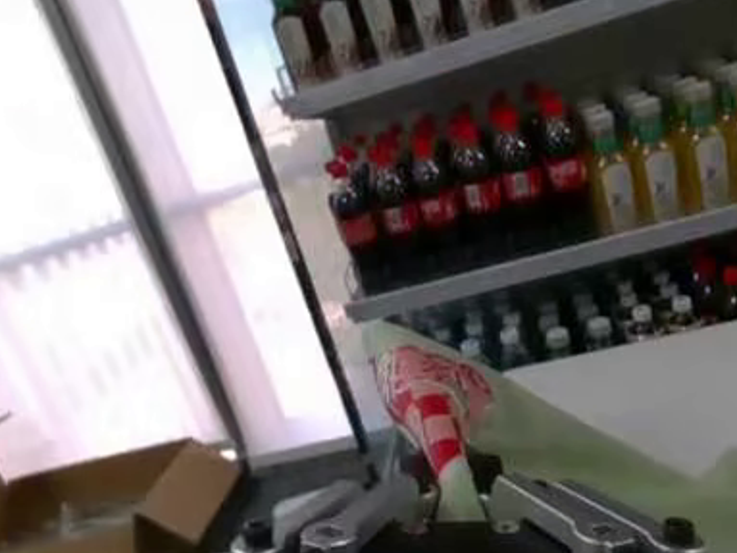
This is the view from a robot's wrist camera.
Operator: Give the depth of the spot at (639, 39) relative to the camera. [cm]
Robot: 123.1 centimeters
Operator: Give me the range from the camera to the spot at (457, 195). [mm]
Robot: 1059 millimeters
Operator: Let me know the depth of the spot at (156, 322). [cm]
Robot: 200.4 centimeters
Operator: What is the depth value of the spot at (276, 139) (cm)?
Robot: 167.2 centimeters
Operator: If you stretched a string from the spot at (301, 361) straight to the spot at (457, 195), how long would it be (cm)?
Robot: 100.9 centimeters
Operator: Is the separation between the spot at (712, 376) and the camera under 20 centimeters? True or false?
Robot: False
